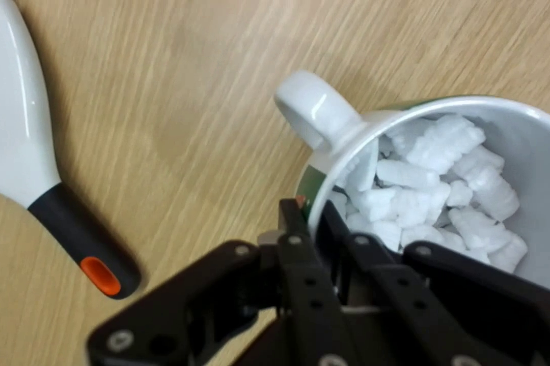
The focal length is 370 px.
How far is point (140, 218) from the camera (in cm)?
29.8
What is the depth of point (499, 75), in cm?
20.7
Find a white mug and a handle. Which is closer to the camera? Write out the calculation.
White mug: pixel (337, 130), depth ≈ 14.8 cm
Handle: pixel (108, 266), depth ≈ 28.4 cm
Comparison: 14.8 < 28.4
Closer to the camera: white mug
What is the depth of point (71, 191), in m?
0.292
